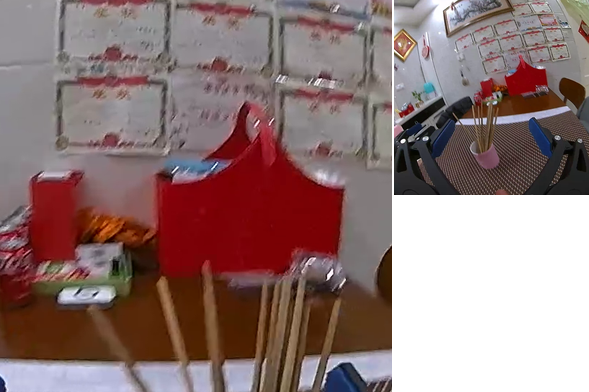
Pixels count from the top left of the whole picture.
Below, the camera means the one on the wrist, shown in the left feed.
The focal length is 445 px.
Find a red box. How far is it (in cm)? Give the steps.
Location: (55, 214)
Endpoints: (28, 218), (78, 218)
Size in pixels = 78 - 28 = 50 px
Real size ≈ 10.8 cm
Distance from the camera = focal length * real size / size in pixels = 445 * 10.8 / 50 = 96.1 cm
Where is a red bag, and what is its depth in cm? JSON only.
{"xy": [250, 217], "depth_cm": 91.0}
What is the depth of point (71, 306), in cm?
77.5
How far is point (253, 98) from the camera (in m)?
1.04
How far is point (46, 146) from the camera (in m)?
1.03
